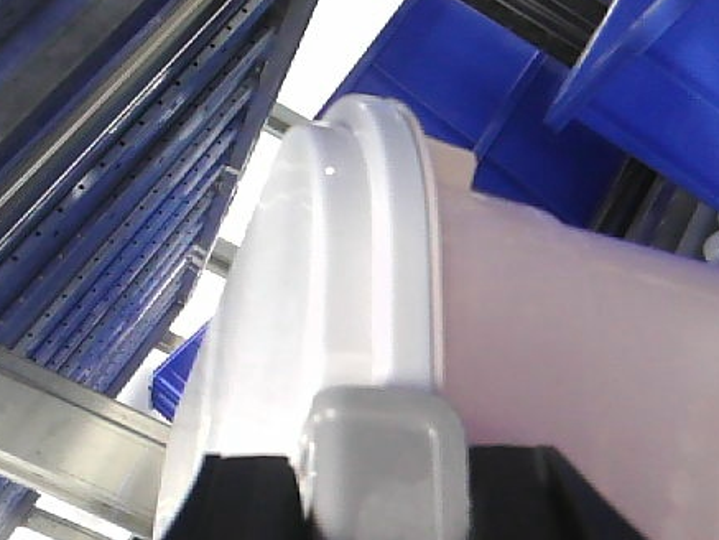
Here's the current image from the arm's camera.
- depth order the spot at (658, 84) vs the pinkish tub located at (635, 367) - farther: The spot at (658, 84).
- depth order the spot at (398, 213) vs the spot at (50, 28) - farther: The spot at (50, 28).
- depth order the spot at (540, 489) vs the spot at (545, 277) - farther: The spot at (545, 277).
